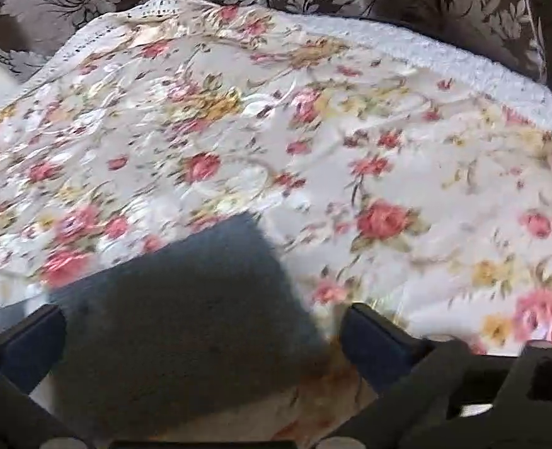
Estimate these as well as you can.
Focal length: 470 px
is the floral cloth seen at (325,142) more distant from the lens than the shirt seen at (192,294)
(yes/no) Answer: yes
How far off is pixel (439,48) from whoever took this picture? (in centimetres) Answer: 28.9 centimetres
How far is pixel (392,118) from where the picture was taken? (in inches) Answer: 9.2 inches
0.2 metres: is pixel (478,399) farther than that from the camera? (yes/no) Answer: no
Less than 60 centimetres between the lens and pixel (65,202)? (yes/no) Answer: yes
